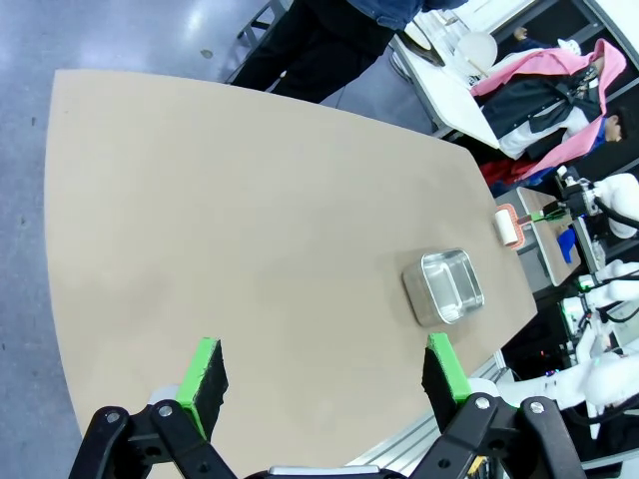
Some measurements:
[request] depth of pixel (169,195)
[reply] 41.4 centimeters
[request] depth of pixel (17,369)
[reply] 76.1 centimeters
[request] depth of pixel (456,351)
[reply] 63.9 centimeters
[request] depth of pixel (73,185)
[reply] 33.9 centimeters
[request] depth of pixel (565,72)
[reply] 120.9 centimeters
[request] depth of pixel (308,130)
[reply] 62.9 centimeters
